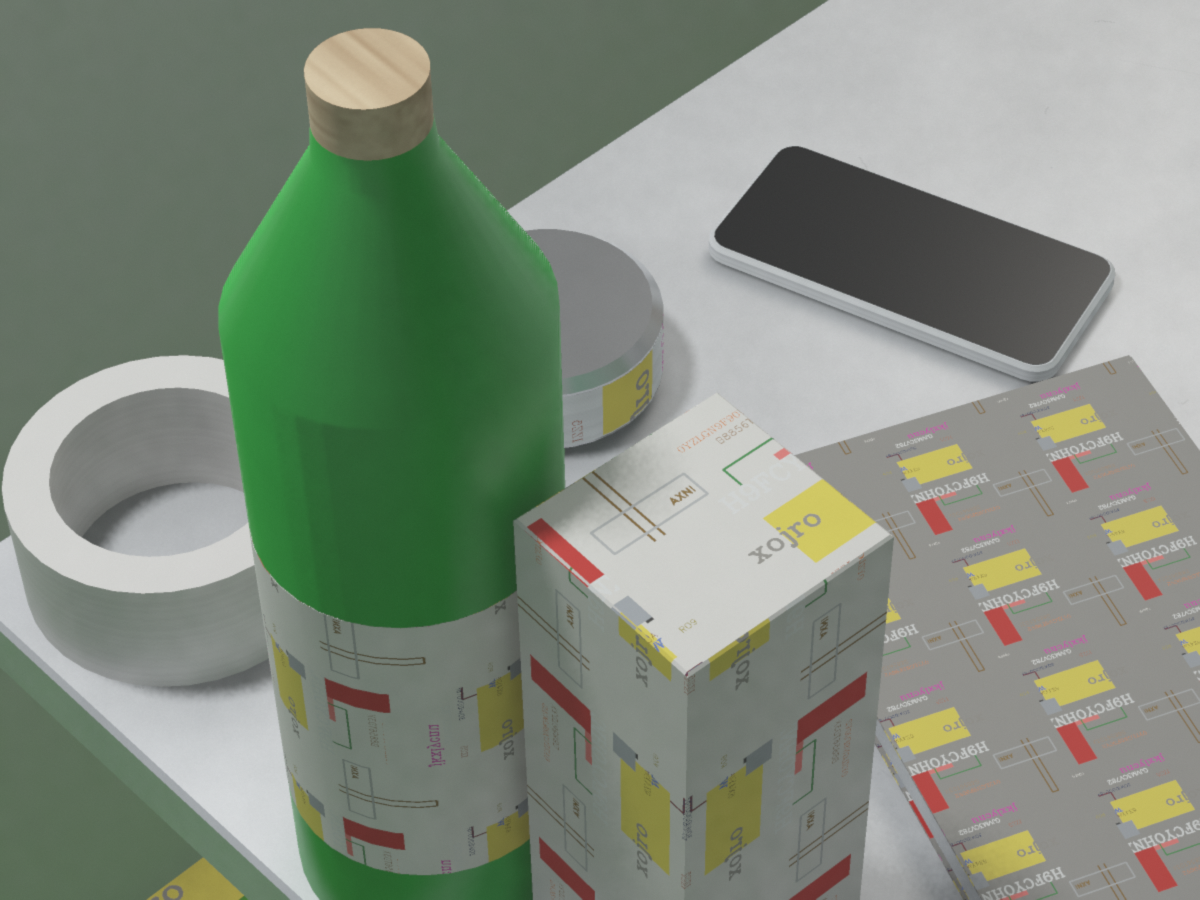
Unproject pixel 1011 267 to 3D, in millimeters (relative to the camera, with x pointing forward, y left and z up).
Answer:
(1076, -153, 68)

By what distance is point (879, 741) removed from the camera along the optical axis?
936mm

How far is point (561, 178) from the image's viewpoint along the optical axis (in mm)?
1125

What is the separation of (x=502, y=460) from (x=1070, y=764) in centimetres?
26.3

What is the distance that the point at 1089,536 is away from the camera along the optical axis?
3.205 ft

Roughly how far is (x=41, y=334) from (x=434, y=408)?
0.80 m

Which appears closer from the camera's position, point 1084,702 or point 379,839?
point 379,839

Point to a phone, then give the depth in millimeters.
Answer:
(914,262), 1078 millimeters

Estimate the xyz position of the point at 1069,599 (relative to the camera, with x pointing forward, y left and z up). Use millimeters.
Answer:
(958, -156, -50)

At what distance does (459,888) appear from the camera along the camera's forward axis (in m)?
0.86

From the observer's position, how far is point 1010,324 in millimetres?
1055

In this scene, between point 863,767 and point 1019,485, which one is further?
point 1019,485

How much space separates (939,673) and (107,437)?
293mm

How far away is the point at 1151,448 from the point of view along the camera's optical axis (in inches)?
39.53

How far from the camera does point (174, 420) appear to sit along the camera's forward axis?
995 mm

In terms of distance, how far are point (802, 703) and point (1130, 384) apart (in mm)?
307

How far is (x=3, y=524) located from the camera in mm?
1532

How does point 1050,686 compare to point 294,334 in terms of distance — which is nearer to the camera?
point 294,334
